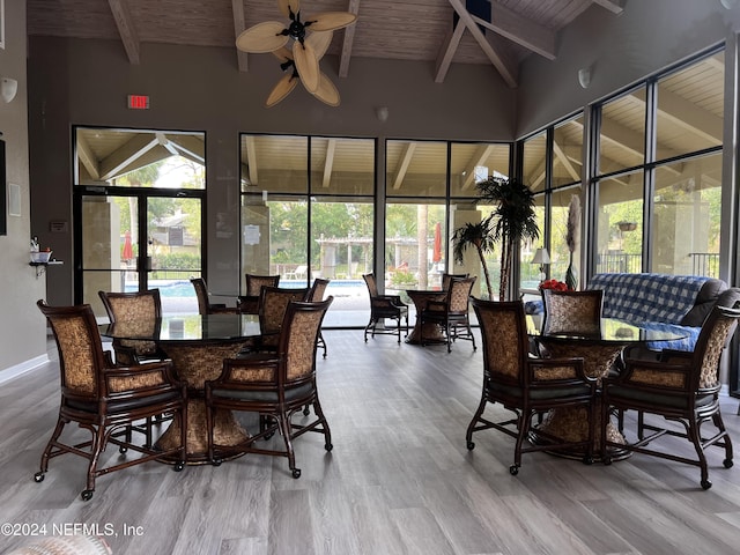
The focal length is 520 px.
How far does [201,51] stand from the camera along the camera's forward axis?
820cm

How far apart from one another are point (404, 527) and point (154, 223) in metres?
7.20

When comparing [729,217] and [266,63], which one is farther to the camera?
[266,63]

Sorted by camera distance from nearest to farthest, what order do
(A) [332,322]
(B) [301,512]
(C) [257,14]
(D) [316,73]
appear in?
(B) [301,512]
(D) [316,73]
(C) [257,14]
(A) [332,322]

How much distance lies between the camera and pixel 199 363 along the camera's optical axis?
3230 mm

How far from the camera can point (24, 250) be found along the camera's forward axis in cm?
552

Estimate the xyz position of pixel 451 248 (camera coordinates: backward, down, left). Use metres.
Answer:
(-9.21, -0.52, -1.45)

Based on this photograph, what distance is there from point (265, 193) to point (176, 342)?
6.11m

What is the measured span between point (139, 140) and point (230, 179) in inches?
60.9

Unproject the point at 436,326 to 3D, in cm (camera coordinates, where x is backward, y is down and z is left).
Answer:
(-753, 71, -96)

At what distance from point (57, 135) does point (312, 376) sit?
698cm

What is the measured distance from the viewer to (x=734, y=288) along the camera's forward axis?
444 centimetres

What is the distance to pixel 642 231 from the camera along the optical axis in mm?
6043

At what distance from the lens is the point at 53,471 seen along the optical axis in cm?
294

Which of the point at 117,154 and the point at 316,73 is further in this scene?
the point at 117,154

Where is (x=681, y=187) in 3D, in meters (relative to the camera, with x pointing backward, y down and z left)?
(-5.45, -0.94, -3.27)

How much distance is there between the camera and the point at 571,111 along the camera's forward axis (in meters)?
7.32

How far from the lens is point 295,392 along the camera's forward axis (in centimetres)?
303

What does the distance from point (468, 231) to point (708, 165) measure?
373 cm

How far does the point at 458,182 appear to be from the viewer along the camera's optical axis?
912cm

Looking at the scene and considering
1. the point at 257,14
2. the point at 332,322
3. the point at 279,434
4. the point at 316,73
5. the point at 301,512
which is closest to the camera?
the point at 301,512

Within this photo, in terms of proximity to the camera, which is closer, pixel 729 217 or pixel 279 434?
pixel 279 434

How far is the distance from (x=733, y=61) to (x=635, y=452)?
3.66 metres
